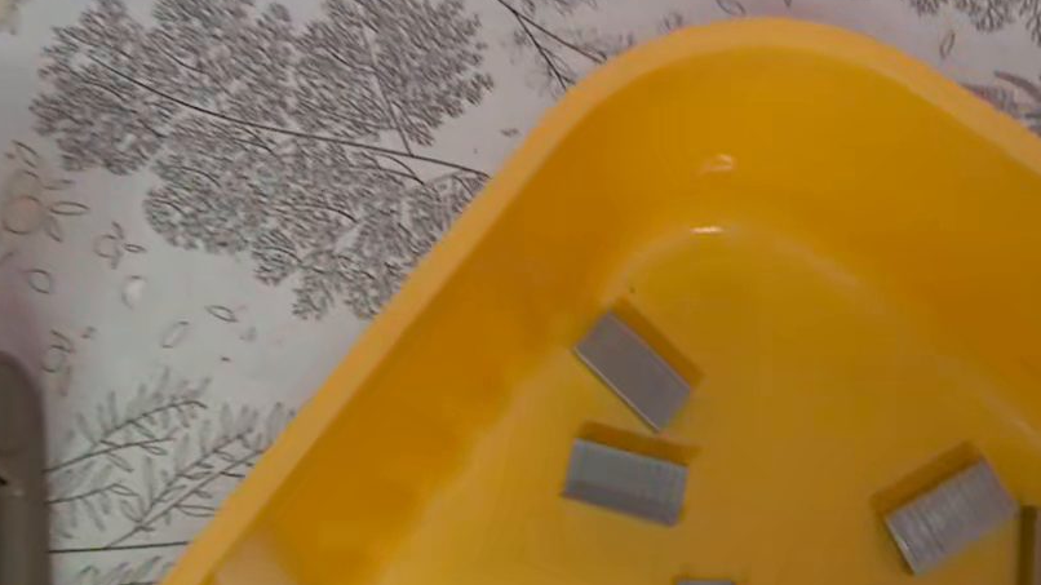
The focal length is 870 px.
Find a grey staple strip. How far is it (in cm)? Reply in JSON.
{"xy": [628, 364], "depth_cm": 19.9}
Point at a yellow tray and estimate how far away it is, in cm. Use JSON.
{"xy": [912, 295], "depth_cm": 19.7}
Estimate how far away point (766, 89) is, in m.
0.165
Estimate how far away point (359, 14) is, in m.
0.235
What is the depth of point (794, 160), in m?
0.184
